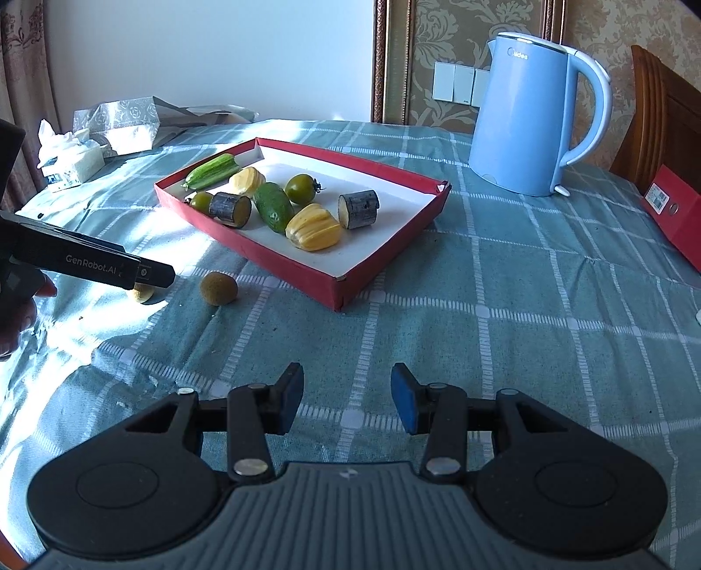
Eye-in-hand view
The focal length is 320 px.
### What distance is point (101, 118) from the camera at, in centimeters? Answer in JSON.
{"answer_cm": 50.4}

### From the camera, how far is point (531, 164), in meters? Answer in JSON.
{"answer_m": 0.383}

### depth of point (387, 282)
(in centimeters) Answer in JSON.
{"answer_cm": 27.6}

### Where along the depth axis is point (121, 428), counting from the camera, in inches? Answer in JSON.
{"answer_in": 2.3}

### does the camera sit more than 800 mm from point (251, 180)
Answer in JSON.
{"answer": false}

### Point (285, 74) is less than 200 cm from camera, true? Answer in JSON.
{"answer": true}

